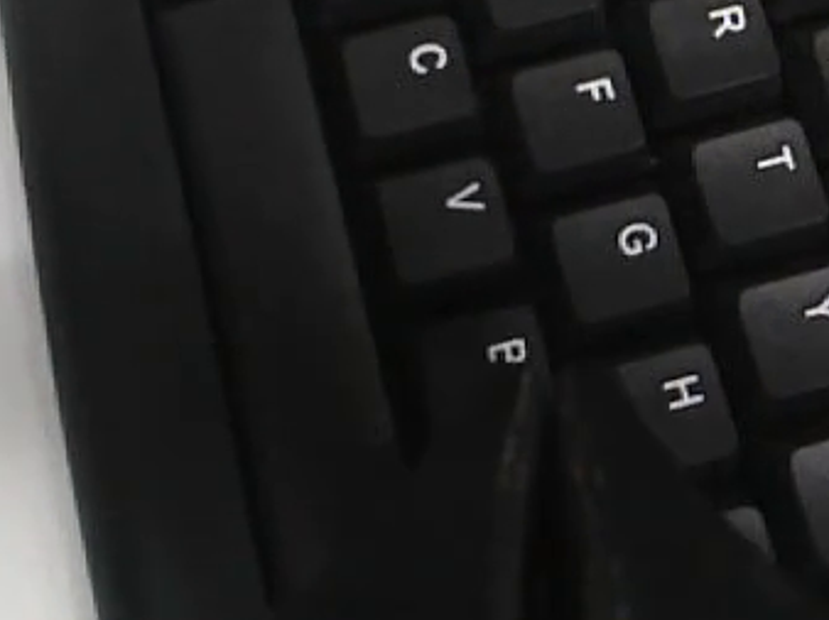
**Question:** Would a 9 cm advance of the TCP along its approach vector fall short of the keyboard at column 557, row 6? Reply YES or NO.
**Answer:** NO

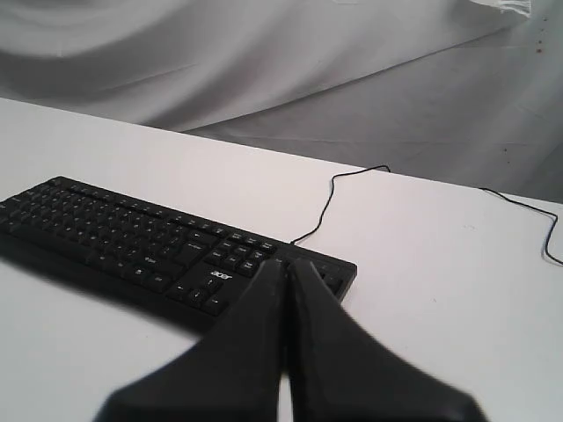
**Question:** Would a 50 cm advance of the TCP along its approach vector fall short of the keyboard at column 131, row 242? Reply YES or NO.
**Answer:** NO

